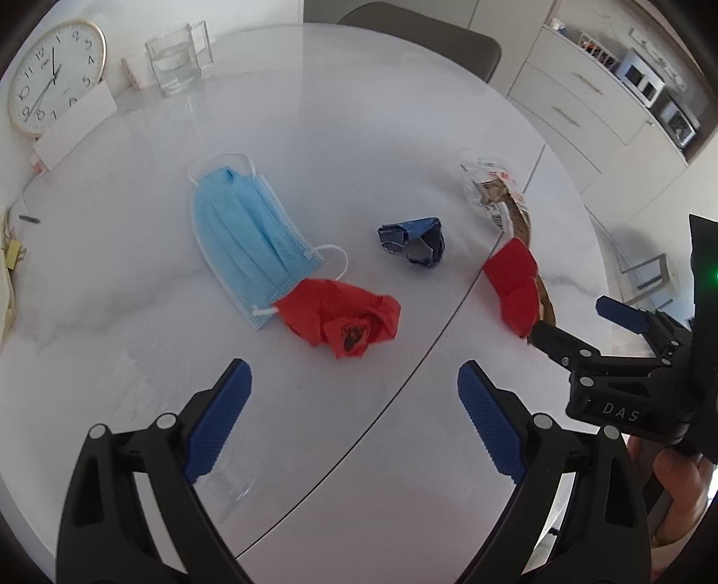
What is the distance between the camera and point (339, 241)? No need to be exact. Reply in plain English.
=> In camera coordinates, point (339, 241) has a depth of 23 cm.
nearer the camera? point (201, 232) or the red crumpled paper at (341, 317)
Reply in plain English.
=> Between point (201, 232) and the red crumpled paper at (341, 317), the lens is nearest to the red crumpled paper at (341, 317).
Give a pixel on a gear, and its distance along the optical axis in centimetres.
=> This image doesn't seem to have a gear in it.
